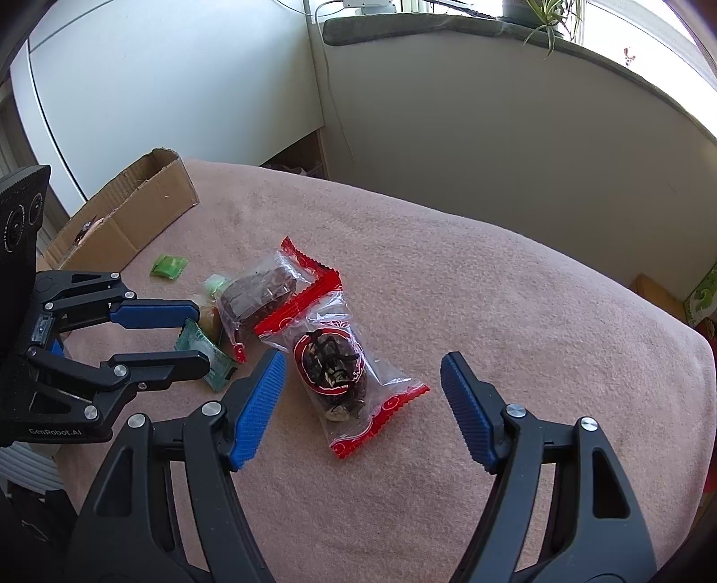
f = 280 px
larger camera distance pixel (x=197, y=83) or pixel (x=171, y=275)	pixel (x=197, y=83)
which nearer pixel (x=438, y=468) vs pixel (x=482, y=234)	pixel (x=438, y=468)
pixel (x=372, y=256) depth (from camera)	0.197 meters
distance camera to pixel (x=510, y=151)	0.468 meters
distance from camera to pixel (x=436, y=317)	0.160 meters
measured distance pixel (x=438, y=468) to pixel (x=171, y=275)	0.247 meters
